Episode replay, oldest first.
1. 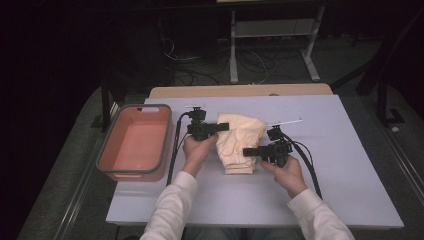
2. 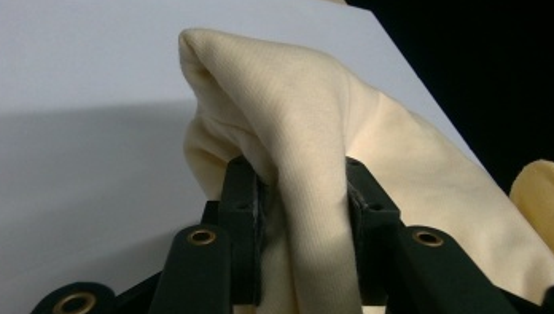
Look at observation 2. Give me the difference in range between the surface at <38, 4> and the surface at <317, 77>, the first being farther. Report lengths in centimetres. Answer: 8.5 cm
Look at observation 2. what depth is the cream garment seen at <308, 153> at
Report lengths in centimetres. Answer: 8.5 cm
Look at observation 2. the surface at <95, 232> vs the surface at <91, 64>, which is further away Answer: the surface at <91, 64>
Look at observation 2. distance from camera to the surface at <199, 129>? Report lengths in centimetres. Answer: 12.6 cm
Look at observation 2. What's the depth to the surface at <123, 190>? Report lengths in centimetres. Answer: 16.3 cm
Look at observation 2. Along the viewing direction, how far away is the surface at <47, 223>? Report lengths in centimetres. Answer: 13.7 cm
